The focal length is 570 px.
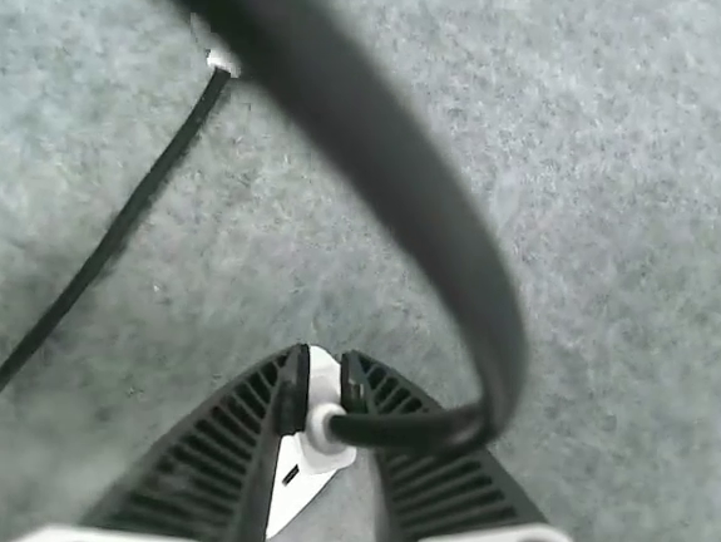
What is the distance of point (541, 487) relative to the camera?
0.191m

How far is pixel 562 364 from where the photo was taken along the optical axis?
0.200 meters

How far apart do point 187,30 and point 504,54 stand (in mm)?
120

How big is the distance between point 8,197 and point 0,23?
2.71 inches

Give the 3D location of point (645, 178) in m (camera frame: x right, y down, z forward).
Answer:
(0.106, -0.034, 0.216)

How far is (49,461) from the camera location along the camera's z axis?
0.586 ft

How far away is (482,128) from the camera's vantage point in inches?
8.41

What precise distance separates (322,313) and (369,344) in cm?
1.9

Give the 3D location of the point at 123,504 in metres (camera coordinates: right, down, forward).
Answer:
(-0.034, 0.034, 0.082)

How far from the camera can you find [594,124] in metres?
0.218

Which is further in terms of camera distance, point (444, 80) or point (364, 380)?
point (444, 80)

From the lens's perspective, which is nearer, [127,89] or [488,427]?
[488,427]

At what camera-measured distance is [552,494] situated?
0.191 meters

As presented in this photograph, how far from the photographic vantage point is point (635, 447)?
197mm

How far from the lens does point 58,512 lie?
176mm

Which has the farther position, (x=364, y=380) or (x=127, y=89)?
(x=127, y=89)
